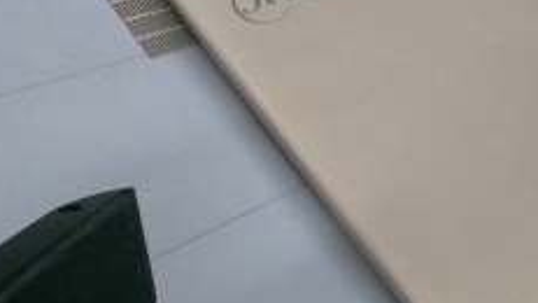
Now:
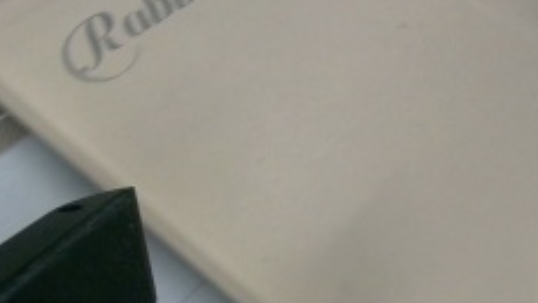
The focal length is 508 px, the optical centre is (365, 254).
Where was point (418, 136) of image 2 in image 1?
[495, 131]
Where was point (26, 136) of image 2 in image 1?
[191, 46]
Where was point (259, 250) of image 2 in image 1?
[352, 176]
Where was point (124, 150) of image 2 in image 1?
[264, 75]
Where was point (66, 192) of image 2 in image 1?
[213, 92]
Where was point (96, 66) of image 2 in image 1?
[254, 11]
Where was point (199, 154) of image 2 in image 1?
[320, 95]
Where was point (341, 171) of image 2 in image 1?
[429, 138]
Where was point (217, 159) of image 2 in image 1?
[334, 102]
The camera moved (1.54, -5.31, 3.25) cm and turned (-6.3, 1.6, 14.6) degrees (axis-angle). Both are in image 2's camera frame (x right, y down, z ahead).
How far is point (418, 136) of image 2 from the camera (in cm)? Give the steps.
In image 1: (495, 131)
Lens distortion: small
Corrected for the turn = (495, 131) rotated by (6.3, -1.6, -14.6) degrees = (441, 43)
Parallax in y = 43 − 136 = -93 px
Pixels from centre = 43 − 254 = -211 px
Depth = (focal length × move down − pixels from centre × move ahead) / parallax = (508 × (-5.31) − (-211) × 3.25) / (-93) = (-2697.48 − (-685.75)) / (-93) = -2011.73 / (-93) = 21.6 cm
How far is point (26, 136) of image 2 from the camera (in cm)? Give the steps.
In image 1: (191, 46)
Lens distortion: small
Corrected for the turn = (191, 46) rotated by (6.3, -1.6, -14.6) degrees = (109, 32)
Parallax in y = 32 − 136 = -104 px
Pixels from centre = 32 − 254 = -222 px
Depth = (focal length × move down − pixels from centre × move ahead) / parallax = (508 × (-5.31) − (-222) × 3.25) / (-104) = (-2697.48 − (-721.5)) / (-104) = -1975.98 / (-104) = 19.0 cm
